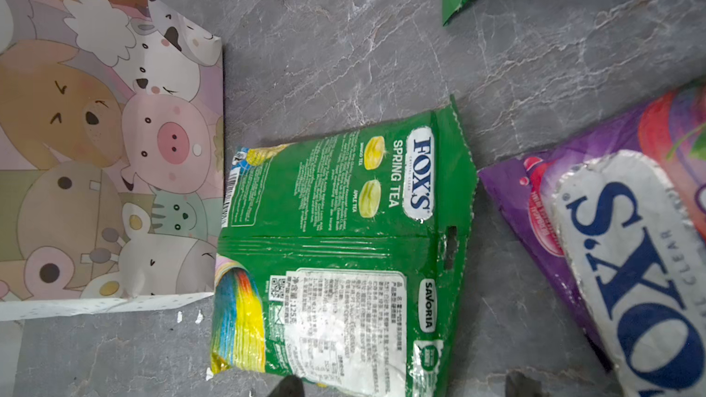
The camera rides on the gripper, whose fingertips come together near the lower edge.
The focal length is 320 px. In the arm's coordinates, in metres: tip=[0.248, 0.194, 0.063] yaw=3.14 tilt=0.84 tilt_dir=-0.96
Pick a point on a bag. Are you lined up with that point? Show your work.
Bag: at (344, 237)
Going straight down, the gripper lands at: (451, 364)
Error right in the picture ≈ -0.050 m
Error up in the picture ≈ 0.051 m
Picture right, in the arm's axes = (cos(yaw), sin(yaw)) = (cos(3.14), sin(3.14)) = (-1.000, 0.002)
Picture up, in the arm's axes = (-sin(yaw), cos(yaw)) = (-0.002, -1.000)
Move = error right × picture right + error up × picture up = -0.050 × (-1.000, 0.002) + 0.051 × (-0.002, -1.000) = (0.050, -0.051) m
New position = tip + move = (0.248, 0.194) + (0.050, -0.051) = (0.298, 0.143) m
Distance to move = √(0.050² + (-0.051)²) = 0.071 m
Lined up (within 0.02 m)? 0.071 ≥ 0.02, so no
